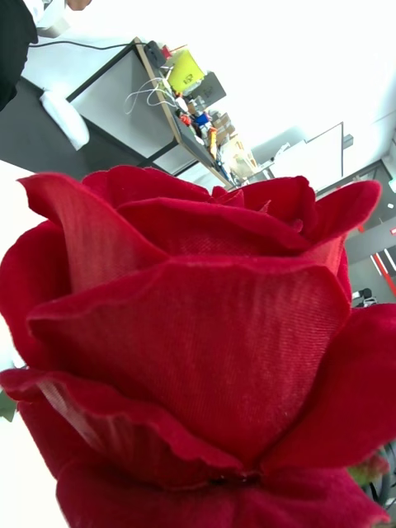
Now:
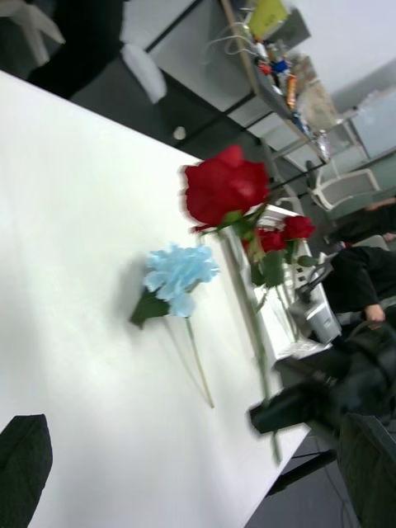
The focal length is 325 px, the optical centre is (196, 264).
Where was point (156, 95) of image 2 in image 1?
[79, 142]
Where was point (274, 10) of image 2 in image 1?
[191, 70]
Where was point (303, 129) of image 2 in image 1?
[227, 177]
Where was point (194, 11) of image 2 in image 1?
[115, 65]
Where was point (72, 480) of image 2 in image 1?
out of view
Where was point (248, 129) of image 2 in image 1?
[177, 176]
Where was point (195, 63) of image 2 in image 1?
[119, 114]
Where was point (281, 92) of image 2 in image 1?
[204, 142]
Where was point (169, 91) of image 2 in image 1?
[92, 139]
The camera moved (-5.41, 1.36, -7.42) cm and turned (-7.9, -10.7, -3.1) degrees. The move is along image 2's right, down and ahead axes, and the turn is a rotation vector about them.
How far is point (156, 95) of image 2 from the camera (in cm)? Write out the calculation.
Same point in image 1: (79, 142)
Lens distortion: small
Without the rotation = (79, 142) rotated by (7.9, 10.7, 3.1) degrees = (147, 90)
Shift in x = 147 − 156 = -9 px, too small to triangulate
Estimated depth ≈ 219.2 cm
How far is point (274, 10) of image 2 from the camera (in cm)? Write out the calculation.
Same point in image 1: (191, 70)
Lens distortion: too large to triangulate
Estimated depth ≈ 197.2 cm
